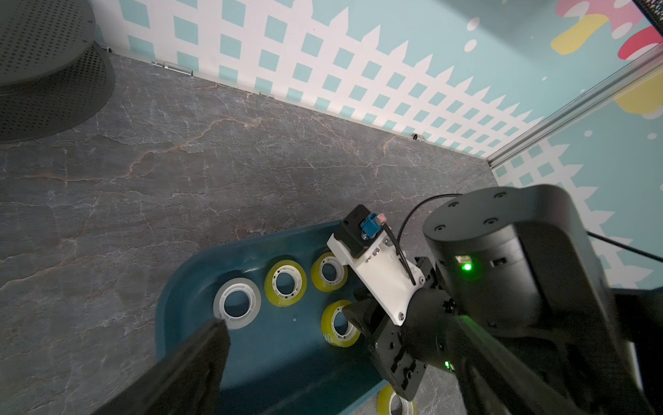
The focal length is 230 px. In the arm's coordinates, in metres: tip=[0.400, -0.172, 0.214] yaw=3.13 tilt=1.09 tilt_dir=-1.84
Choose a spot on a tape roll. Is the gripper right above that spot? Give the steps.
Tape roll: at (281, 300)
Spot straight below the gripper: (253, 348)
Error right in the image ≈ 0.020 m
Error up in the image ≈ 0.044 m
Image right, in the arm's axes = (cos(yaw), sin(yaw)) = (cos(3.13), sin(3.13)) = (-1.000, 0.012)
Image up, in the arm's axes = (-sin(yaw), cos(yaw)) = (-0.012, -1.000)
Move = error right × image right + error up × image up = 0.020 × (-1.000, 0.012) + 0.044 × (-0.012, -1.000) = (-0.021, -0.044) m
New position = tip + move = (0.400, -0.172) + (-0.021, -0.044) = (0.379, -0.216) m
Distance to move = √((-0.021)² + (-0.044)²) = 0.049 m
Lined up (within 0.02 m)? 0.049 ≥ 0.02, so no
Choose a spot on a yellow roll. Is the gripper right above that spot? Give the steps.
Yellow roll: at (328, 286)
Spot straight below the gripper: (253, 348)
Error right in the image ≈ 0.078 m
Error up in the image ≈ 0.065 m
Image right, in the arm's axes = (cos(yaw), sin(yaw)) = (cos(3.13), sin(3.13)) = (-1.000, 0.012)
Image up, in the arm's axes = (-sin(yaw), cos(yaw)) = (-0.012, -1.000)
Move = error right × image right + error up × image up = 0.078 × (-1.000, 0.012) + 0.065 × (-0.012, -1.000) = (-0.079, -0.064) m
New position = tip + move = (0.400, -0.172) + (-0.079, -0.064) = (0.321, -0.236) m
Distance to move = √((-0.079)² + (-0.064)²) = 0.102 m
Lined up (within 0.02 m)? 0.102 ≥ 0.02, so no
